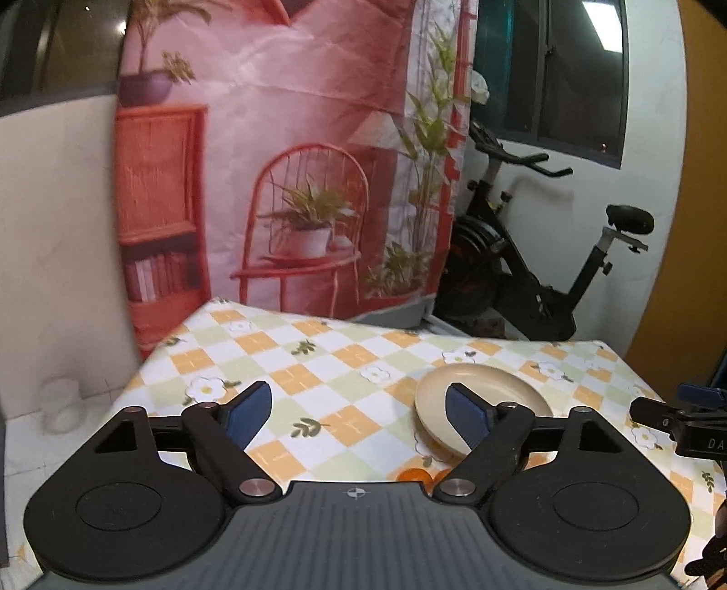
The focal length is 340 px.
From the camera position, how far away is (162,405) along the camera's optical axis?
1.171ft

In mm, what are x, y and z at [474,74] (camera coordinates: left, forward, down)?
(-612, 1515, -1212)

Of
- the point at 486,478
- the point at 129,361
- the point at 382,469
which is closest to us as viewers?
the point at 486,478

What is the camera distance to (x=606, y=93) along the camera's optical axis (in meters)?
1.090

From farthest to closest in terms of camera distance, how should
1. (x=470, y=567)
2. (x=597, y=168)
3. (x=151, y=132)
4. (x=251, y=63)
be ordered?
(x=597, y=168) > (x=251, y=63) > (x=151, y=132) > (x=470, y=567)

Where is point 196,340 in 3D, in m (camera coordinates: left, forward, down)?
(0.269, 0.502, 0.071)

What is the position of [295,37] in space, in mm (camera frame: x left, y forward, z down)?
(169, 678, -662)

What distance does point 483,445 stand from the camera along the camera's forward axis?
7.5cm

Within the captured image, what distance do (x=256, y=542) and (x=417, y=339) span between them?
569 millimetres

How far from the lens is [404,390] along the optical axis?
0.458 meters

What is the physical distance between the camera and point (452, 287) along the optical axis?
1566 mm

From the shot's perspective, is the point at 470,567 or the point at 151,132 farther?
the point at 151,132

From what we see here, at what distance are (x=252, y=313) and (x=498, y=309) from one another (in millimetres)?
1182

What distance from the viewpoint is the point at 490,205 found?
4.483 ft

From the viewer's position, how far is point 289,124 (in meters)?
0.784

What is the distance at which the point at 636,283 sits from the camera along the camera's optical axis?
1151 millimetres

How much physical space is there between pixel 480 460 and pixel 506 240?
1.439 meters

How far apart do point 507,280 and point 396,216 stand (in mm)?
585

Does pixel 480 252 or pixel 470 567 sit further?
pixel 480 252

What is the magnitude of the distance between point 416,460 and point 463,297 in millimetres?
1276

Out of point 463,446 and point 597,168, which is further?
point 597,168

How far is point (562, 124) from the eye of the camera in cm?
133.9

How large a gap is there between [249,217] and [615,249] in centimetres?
146.3
